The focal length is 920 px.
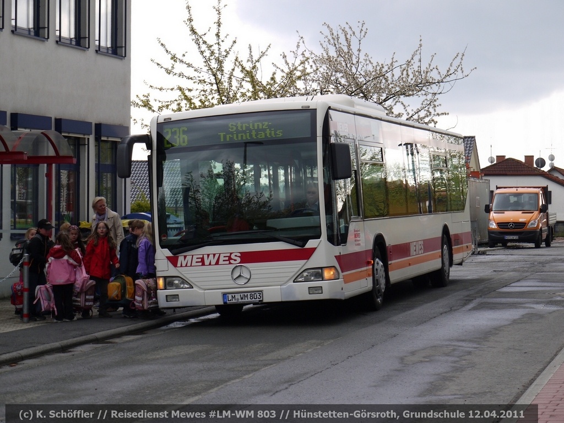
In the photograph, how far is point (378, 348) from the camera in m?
10.7

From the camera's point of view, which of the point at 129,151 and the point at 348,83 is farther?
the point at 348,83

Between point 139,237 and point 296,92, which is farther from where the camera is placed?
point 296,92

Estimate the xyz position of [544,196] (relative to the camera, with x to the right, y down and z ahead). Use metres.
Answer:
(12.66, -0.73, 44.41)

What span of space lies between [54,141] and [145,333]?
17.9 ft

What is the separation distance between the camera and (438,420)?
22.8ft

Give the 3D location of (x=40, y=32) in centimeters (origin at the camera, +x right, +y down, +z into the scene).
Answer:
(-548, -407, 2089)

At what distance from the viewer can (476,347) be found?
10.6m

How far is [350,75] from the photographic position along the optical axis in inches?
1658

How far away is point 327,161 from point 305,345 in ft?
9.11

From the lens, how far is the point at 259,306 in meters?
16.9

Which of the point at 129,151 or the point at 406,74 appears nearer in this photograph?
the point at 129,151

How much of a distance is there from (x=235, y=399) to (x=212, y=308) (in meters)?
8.33

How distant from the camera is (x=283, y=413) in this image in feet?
23.6

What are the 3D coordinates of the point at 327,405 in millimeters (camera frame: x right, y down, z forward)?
(369, 1572, 7477)

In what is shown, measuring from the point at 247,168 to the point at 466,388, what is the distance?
5.56 m

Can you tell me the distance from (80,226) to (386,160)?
250 inches

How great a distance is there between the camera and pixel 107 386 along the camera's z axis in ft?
28.4

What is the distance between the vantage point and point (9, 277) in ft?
61.6

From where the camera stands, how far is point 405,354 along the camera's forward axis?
10.2 meters

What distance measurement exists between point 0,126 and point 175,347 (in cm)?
657

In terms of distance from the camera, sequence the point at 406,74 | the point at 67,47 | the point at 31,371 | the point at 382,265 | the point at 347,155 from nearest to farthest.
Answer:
the point at 31,371 < the point at 347,155 < the point at 382,265 < the point at 67,47 < the point at 406,74

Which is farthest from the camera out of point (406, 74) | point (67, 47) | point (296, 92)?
point (406, 74)
